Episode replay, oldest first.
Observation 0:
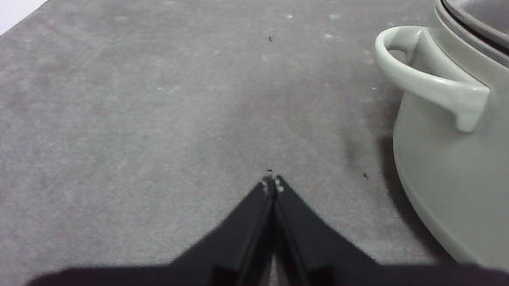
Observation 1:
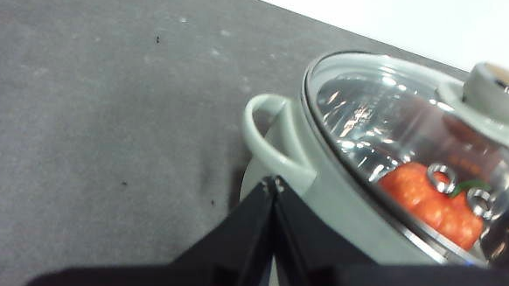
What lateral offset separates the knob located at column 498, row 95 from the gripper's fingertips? 14.0 cm to the right
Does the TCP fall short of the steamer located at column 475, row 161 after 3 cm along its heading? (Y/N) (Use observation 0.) Y
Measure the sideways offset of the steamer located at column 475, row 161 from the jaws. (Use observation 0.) 9.8 cm to the right
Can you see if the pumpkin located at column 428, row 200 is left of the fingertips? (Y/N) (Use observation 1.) N
